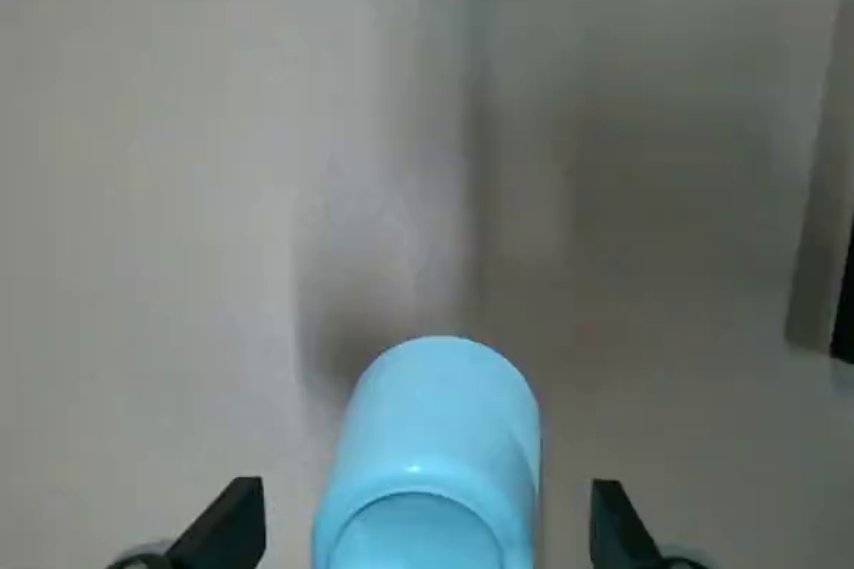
Input: gap between jaw tips and the smooth pale cylindrical cup? (in centimeters) Just the number.
Output: 3.1
